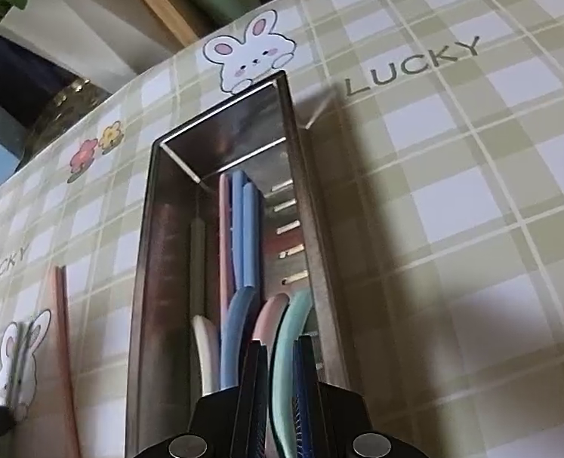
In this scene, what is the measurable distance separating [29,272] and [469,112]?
36.6 centimetres

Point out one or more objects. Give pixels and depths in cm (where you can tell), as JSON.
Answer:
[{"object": "steel tray", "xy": [146, 274], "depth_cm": 22.0}, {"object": "green spoon", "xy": [285, 374]}]

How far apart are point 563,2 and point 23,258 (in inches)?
19.14

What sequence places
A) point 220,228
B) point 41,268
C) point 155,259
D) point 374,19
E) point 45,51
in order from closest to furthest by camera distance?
1. point 155,259
2. point 220,228
3. point 374,19
4. point 41,268
5. point 45,51

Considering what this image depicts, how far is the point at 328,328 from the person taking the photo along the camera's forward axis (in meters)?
0.15

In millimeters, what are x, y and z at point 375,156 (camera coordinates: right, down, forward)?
(49, -39, 242)

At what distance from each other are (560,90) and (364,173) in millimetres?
117

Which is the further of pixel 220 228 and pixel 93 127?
pixel 93 127

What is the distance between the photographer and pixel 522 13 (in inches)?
9.83

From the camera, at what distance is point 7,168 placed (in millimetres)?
624

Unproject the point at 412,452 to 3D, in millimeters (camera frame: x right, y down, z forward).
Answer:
(24, 40, 75)

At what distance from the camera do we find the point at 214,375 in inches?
7.57

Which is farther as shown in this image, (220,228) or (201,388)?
(220,228)

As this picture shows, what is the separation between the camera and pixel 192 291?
24.5 cm

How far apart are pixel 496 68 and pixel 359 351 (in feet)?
0.58

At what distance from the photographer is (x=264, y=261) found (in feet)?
0.79

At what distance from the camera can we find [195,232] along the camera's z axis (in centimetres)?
27.3

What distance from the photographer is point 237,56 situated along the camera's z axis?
380mm
